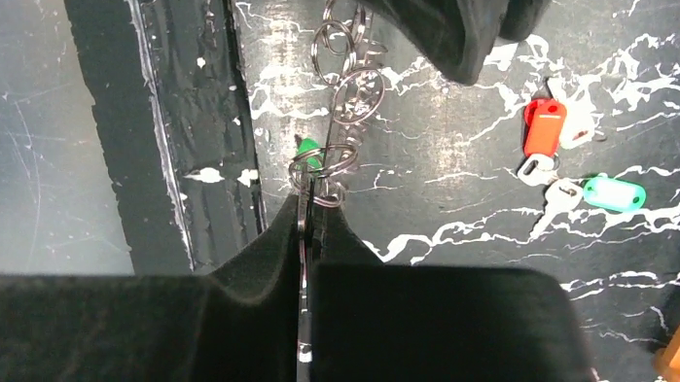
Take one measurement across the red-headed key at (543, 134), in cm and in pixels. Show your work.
Physical size ≈ 4.0 cm
Endpoints: (539, 153), (553, 100)
Apparent size = √((553 − 539)² + (153 − 100)²) = 55 px
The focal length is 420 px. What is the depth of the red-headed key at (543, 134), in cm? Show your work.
Distance = focal length × physical size ÷ apparent size = 420 × 4.0 ÷ 55 = 30.5 cm
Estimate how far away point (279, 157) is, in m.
0.330
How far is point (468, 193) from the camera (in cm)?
32.6
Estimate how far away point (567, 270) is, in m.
0.338
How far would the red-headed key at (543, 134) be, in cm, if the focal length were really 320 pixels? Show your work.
Distance = focal length × physical size ÷ apparent size = 320 × 4.0 ÷ 55 = 23.3 cm
